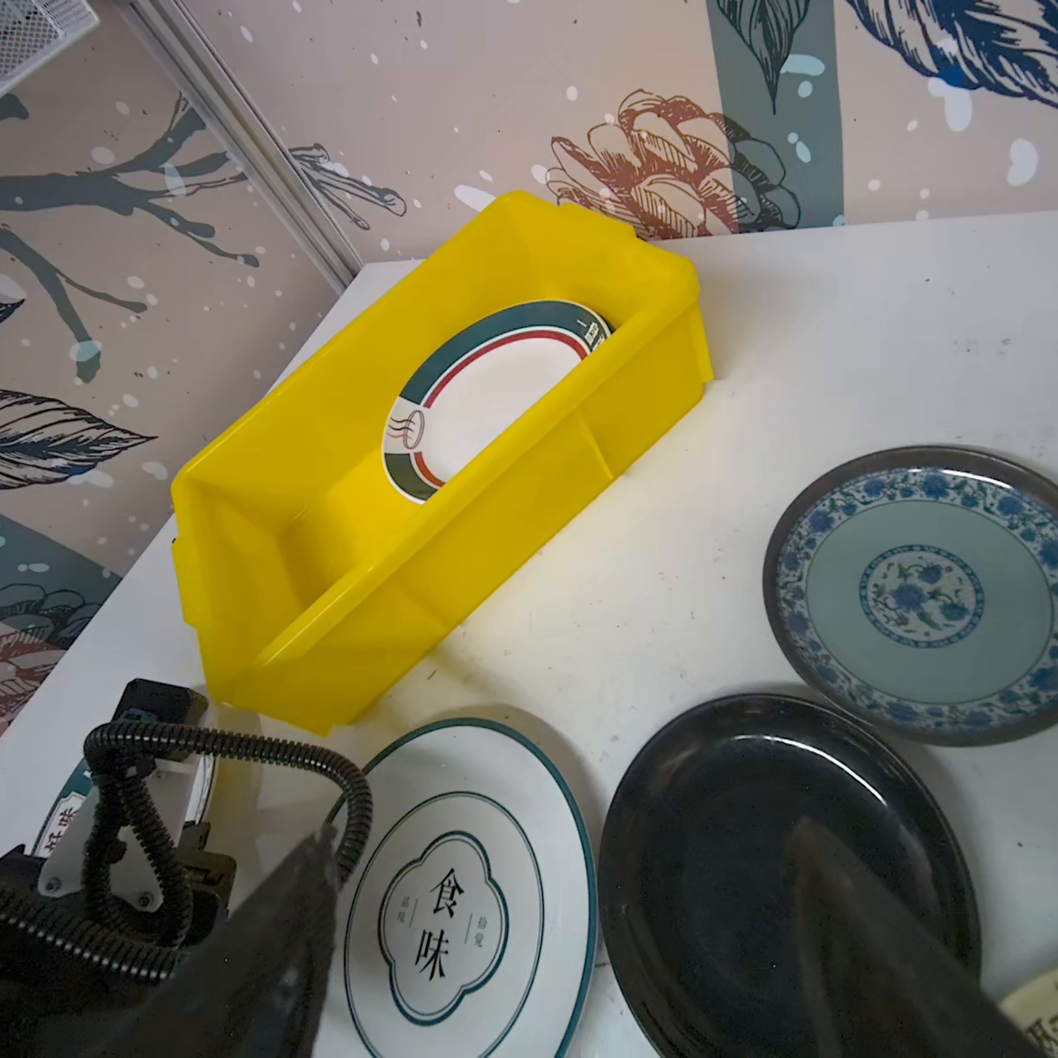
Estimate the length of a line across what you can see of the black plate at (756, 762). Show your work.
Physical size ≈ 15.0 cm
Opposite edges: (609, 955), (928, 793)
Apparent size = √((928 − 609)² + (955 − 793)²) = 358 px
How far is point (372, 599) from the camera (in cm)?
34.7
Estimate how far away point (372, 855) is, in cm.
34.2
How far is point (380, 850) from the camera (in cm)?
34.2
